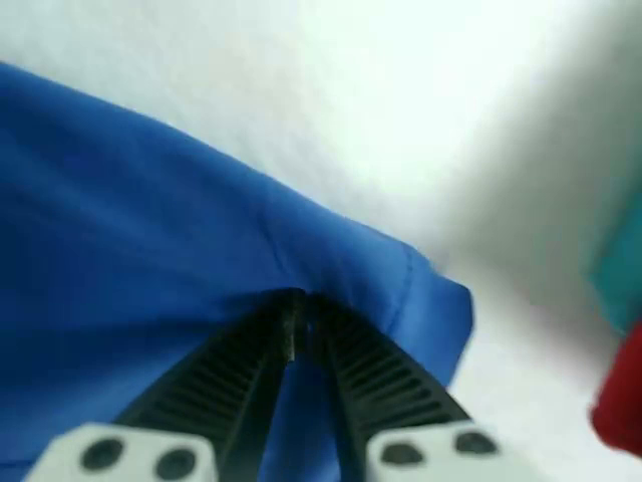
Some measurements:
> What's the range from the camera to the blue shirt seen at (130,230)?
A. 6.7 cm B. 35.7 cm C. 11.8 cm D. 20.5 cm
C. 11.8 cm
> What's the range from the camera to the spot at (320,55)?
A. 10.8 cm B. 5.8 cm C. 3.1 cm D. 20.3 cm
A. 10.8 cm
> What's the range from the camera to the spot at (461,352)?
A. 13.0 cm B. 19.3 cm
A. 13.0 cm
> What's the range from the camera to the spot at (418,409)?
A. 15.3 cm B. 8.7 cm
B. 8.7 cm
